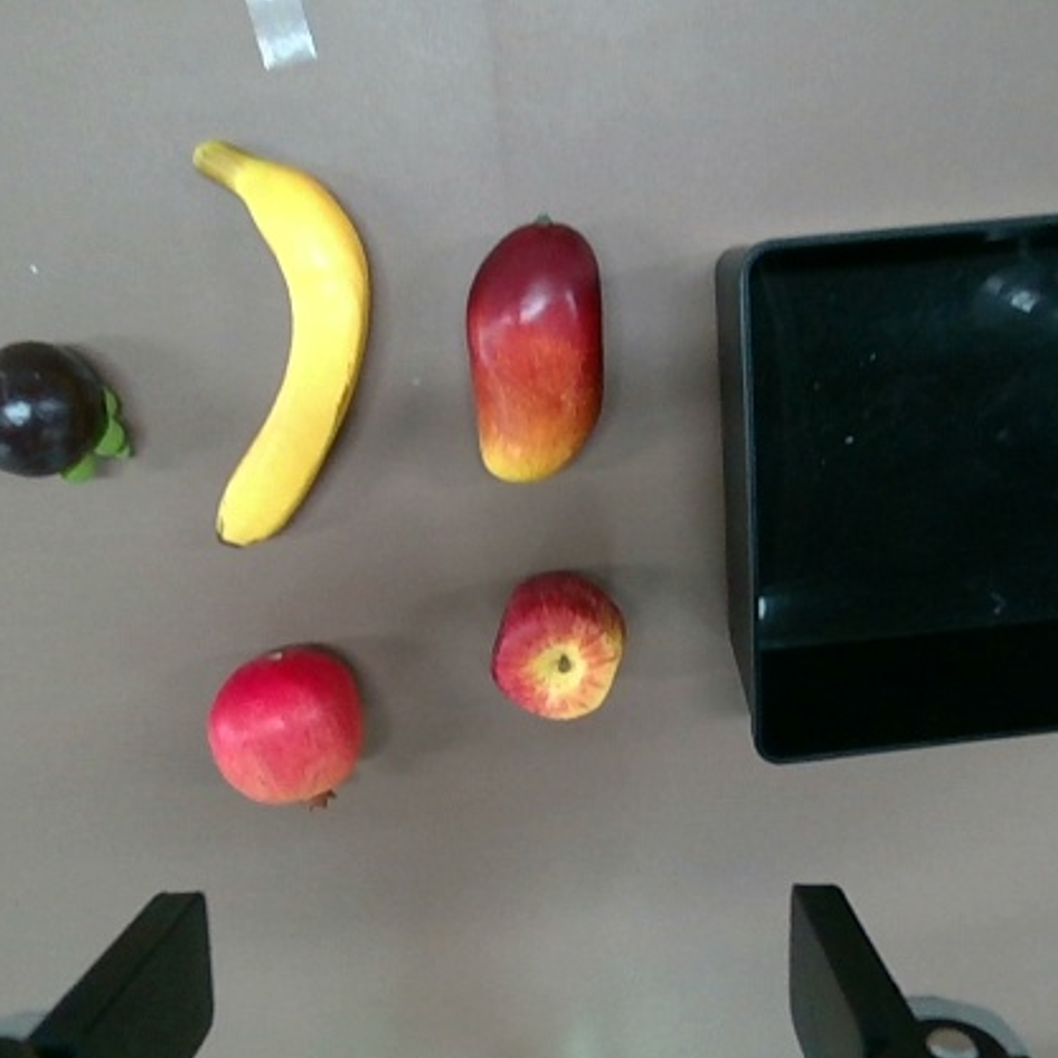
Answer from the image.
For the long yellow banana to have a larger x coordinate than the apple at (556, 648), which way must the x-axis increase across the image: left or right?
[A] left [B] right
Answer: [A]
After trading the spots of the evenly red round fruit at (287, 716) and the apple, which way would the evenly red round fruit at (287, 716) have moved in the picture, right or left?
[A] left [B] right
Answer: [B]
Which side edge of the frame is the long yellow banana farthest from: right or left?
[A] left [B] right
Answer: [B]
